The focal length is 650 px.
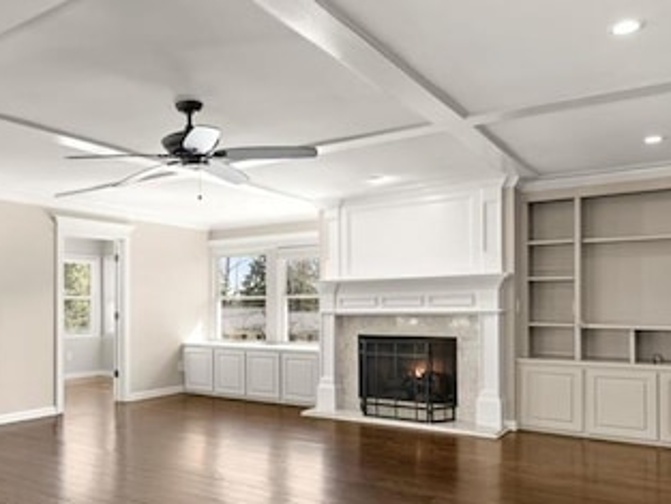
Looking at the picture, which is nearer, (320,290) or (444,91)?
(444,91)

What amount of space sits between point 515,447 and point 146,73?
14.6 ft

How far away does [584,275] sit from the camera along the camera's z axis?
6.85 metres

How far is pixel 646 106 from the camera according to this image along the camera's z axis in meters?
4.54

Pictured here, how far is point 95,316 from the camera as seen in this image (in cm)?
1072

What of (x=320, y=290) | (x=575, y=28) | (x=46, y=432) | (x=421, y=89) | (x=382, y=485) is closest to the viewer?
(x=575, y=28)

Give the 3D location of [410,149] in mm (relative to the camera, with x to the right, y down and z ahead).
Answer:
(549, -794, 5352)

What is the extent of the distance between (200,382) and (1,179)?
4028mm

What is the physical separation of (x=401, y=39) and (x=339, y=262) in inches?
174

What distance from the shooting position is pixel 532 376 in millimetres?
6670

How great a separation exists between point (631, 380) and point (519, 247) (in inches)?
62.1

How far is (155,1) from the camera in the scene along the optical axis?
264cm

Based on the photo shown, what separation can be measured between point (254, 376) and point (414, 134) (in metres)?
4.57

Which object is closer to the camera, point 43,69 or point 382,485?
point 43,69

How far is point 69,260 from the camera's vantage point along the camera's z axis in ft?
33.3

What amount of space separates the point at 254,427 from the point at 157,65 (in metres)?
4.24

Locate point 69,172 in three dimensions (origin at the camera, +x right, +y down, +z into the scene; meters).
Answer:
(-2.45, -0.73, 5.69)

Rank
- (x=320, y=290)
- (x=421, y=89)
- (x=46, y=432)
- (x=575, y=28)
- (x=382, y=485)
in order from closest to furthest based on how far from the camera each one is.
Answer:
(x=575, y=28) → (x=421, y=89) → (x=382, y=485) → (x=46, y=432) → (x=320, y=290)

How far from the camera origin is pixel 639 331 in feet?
21.8

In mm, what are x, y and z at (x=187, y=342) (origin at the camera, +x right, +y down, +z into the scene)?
(-2127, 1288, 8939)

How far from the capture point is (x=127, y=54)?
3153 mm

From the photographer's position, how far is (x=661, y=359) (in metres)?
6.55

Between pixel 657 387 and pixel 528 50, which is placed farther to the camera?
pixel 657 387
